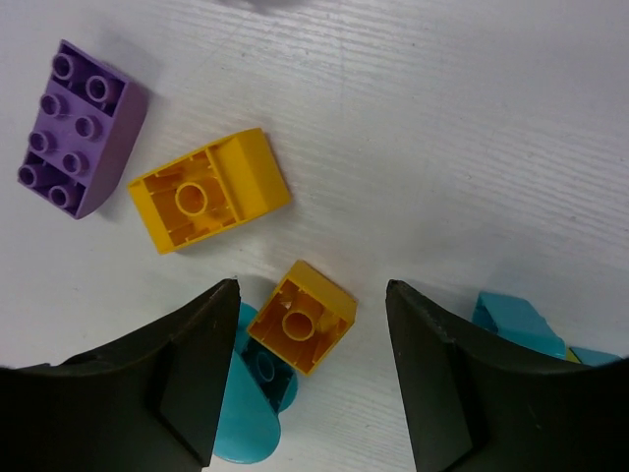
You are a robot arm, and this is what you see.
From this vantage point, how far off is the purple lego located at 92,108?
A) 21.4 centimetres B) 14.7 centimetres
B
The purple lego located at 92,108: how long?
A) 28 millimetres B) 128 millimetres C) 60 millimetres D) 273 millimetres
C
